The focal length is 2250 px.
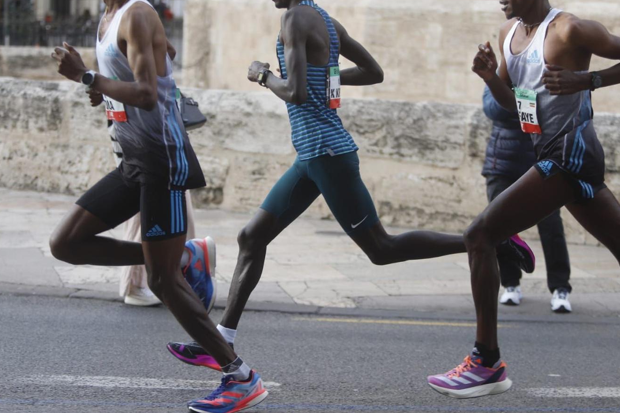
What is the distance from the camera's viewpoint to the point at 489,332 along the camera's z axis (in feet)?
30.7

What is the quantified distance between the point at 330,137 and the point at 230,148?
382 inches

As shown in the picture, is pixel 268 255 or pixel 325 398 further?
pixel 268 255

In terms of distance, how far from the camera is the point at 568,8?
25626 mm

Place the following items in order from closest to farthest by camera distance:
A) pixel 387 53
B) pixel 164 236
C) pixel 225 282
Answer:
pixel 164 236
pixel 225 282
pixel 387 53

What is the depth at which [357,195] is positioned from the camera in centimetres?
997

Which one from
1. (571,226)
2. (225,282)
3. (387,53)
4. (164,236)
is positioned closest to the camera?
(164,236)

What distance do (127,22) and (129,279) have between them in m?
4.99

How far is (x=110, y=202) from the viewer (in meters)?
9.31

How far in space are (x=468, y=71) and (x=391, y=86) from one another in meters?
1.17

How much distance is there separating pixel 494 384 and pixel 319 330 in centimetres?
336

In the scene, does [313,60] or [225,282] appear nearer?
[313,60]

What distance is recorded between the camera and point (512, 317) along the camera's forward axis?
1366 centimetres

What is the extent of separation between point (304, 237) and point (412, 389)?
8085 millimetres

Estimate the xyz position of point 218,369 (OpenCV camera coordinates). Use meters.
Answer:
(-0.38, 0.67, 9.23)

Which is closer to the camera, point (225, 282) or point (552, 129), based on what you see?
point (552, 129)

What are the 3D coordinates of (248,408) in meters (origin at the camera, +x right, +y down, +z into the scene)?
(-0.25, 0.83, 9.26)

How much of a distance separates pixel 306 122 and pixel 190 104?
318 centimetres

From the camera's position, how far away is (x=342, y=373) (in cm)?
1063

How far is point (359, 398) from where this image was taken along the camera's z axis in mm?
9773

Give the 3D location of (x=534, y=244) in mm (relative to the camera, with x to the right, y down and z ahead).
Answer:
(1779, 302, 17853)

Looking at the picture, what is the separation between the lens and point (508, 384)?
9359 millimetres

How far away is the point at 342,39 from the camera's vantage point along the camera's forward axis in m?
10.4
